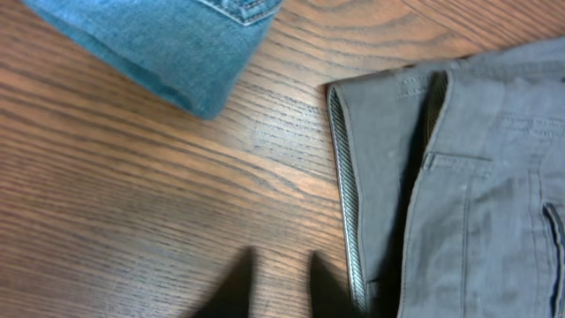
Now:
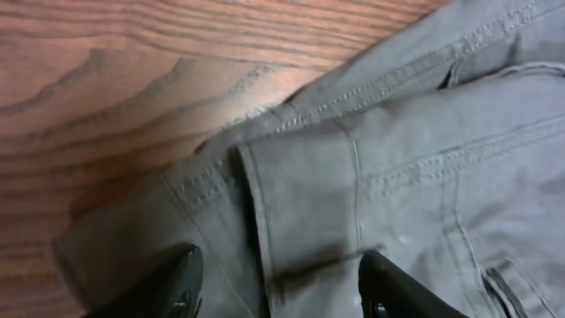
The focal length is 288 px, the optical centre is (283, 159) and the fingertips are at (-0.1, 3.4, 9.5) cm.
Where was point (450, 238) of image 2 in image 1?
[531, 177]
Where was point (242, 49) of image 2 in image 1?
[445, 18]
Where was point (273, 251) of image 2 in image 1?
[439, 134]
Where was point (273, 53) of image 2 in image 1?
[460, 27]
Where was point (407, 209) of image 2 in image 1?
[514, 146]
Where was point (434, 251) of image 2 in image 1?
[519, 179]
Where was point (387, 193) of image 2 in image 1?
[509, 129]
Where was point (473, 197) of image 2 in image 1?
[553, 160]
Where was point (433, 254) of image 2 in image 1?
[518, 181]
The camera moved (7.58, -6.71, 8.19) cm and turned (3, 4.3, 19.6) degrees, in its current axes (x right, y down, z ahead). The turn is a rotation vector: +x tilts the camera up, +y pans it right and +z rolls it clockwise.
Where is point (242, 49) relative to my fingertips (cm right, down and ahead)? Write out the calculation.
Same point in image 1: (445, 18)
Lens distortion: small
Corrected for the turn = (445, 18) rotated by (-3, -4.3, -19.6) degrees = (364, 1)
Disparity in x = 364 - 242 = 122 px
Pixels from centre = 364 - 283 = 81 px
Depth = (focal length * move right - pixels from centre * move ahead) / disparity = (288 * 7.58 - 81 * 8.19) / 122 = (2183.04 - 663.39) / 122 = 1519.65 / 122 = 12.5 cm
Right of the camera = (x - centre x) * depth / focal length = (242 - 283) * 12.5 / 288 = -1.8 cm
Down from the camera = (y - centre y) * depth / focal length = (49 - 159) * 12.5 / 288 = -4.8 cm
From the fingertips = (right, down, depth) - fingertips = (-1.8, -4.8, 12.5) - (-0.1, 3.4, 9.5) = (-1.7, -8.2, 3.0) cm
Would the fingertips close on that exact spot? no
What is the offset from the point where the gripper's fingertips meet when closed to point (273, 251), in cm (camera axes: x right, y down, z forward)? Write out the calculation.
Same point in image 1: (439, 134)
Lens distortion: small
Corrected for the turn = (439, 134) rotated by (-3, -4.3, -19.6) degrees = (397, 104)
Disparity in y = 104 - 251 = -147 px
Pixels from centre = 104 - 159 = -55 px
Depth = (focal length * move down - pixels from centre * move ahead) / disparity = (288 * (-6.71) - (-55) * 8.19) / (-147) = (-1932.48 - (-450.45)) / (-147) = -1482.03 / (-147) = 10.1 cm
Right of the camera = (x - centre x) * depth / focal length = (273 - 283) * 10.1 / 288 = -0.4 cm
Down from the camera = (y - centre y) * depth / focal length = (251 - 159) * 10.1 / 288 = 3.2 cm
From the fingertips = (right, down, depth) - fingertips = (-0.4, 3.2, 10.1) - (-0.1, 3.4, 9.5) = (-0.3, -0.2, 0.6) cm
Would the fingertips close on that exact spot? maybe
